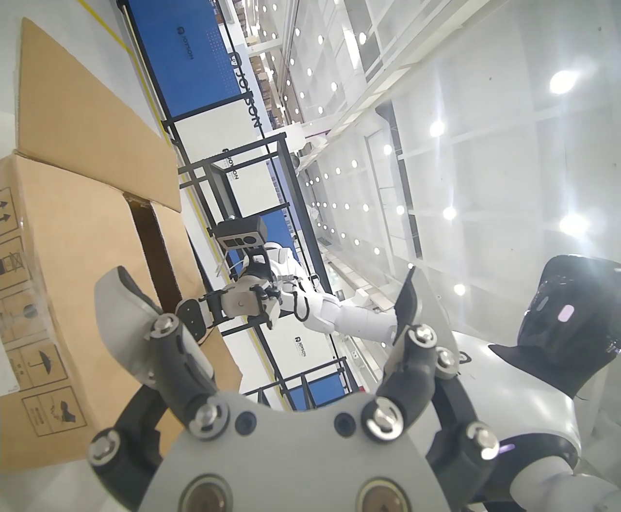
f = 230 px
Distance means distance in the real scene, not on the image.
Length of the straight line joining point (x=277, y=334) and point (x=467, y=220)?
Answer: Approx. 4.34 m.
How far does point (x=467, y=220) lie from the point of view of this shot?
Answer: Approx. 4.56 m.
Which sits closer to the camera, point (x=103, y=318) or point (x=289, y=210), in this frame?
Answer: Point (x=103, y=318).
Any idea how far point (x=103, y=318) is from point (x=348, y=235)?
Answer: Approx. 7.68 m.
